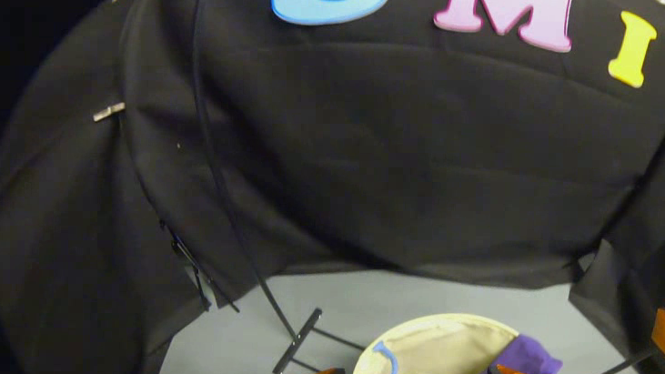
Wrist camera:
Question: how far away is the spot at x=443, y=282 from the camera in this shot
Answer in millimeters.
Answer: 1022 millimeters

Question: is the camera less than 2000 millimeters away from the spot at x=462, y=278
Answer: yes

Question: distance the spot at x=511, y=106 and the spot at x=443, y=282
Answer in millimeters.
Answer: 804 millimeters

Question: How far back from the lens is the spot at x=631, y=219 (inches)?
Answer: 24.0 inches

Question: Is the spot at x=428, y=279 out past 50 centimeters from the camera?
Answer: yes

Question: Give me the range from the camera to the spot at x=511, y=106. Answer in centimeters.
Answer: 56.1 centimeters

